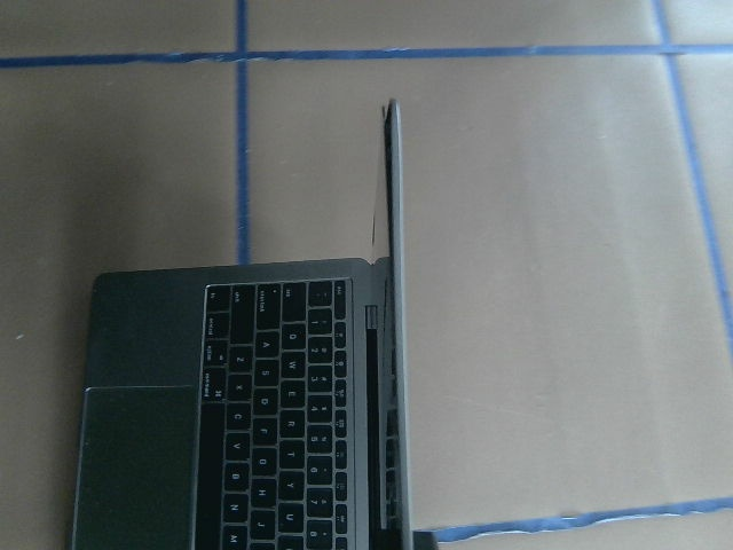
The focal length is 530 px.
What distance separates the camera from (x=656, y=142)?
48.3 centimetres

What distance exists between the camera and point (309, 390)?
0.337 m

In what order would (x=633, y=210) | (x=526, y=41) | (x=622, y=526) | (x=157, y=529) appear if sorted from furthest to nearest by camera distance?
(x=526, y=41), (x=633, y=210), (x=622, y=526), (x=157, y=529)

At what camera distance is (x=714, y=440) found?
1.372 feet

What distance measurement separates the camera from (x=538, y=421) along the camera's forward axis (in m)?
0.412

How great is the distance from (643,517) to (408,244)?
10.76 inches

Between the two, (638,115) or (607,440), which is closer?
(607,440)

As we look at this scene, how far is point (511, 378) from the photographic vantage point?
418 millimetres

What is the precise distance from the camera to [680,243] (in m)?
0.459

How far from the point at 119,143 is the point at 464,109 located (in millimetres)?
297

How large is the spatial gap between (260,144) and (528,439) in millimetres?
322

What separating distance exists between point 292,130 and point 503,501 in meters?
0.342

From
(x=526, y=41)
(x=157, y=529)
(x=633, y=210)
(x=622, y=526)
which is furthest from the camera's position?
(x=526, y=41)

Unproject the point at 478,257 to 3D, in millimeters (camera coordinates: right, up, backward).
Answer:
(92, 17, -442)

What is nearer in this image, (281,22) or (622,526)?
(622,526)

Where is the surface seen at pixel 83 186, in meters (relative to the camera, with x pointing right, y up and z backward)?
(-0.230, 0.075, -0.432)

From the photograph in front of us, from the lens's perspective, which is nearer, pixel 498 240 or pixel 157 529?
pixel 157 529

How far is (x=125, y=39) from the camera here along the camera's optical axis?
18.41 inches

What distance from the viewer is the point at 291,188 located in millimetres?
445

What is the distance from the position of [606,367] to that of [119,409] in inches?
14.49

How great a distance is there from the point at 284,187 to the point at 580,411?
29.8cm

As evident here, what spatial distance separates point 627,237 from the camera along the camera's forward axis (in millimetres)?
456

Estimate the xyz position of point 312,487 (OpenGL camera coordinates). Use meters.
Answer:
(-0.033, -0.127, -0.322)
